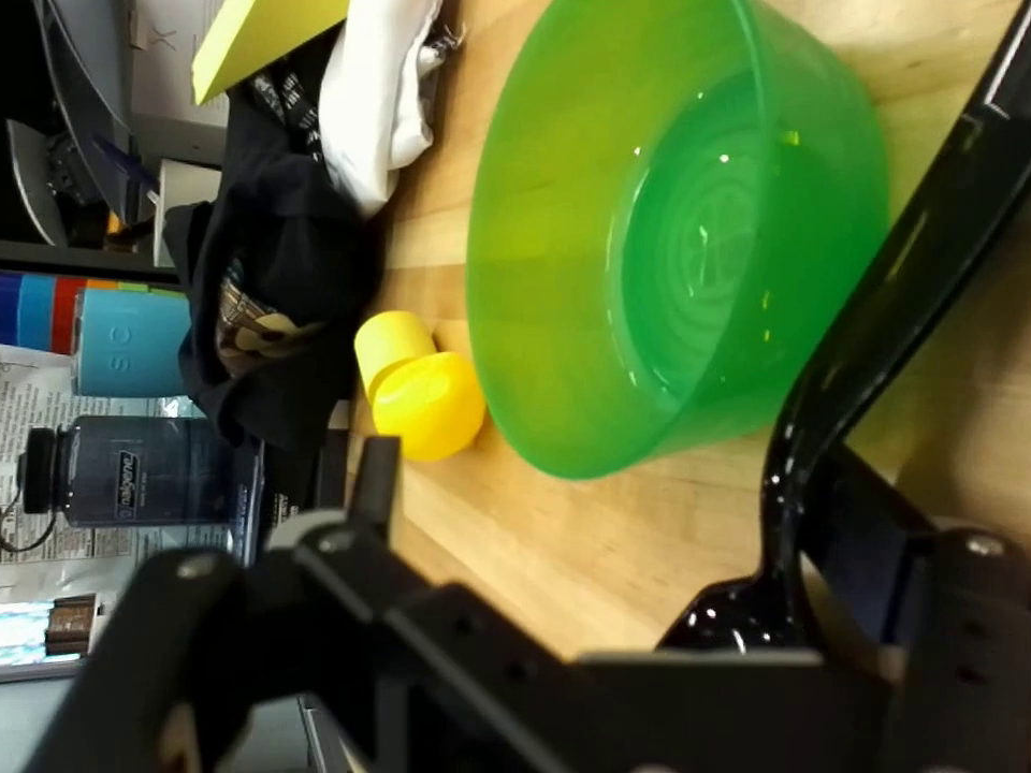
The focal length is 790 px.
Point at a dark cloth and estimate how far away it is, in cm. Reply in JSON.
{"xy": [279, 229], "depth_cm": 44.8}
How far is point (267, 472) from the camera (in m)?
0.514
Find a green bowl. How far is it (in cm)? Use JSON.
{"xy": [680, 221], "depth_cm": 21.7}
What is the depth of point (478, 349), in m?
0.226
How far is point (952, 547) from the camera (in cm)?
12.1
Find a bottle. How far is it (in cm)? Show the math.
Position in the image: (121, 470)
Opposite edges: (125, 417), (125, 525)
Span in pixels = 525 - 417 = 108 px
Real span ≈ 8.4 cm
Depth = focal length · real span / span in pixels = 790 · 8.4 / 108 = 61.4 cm
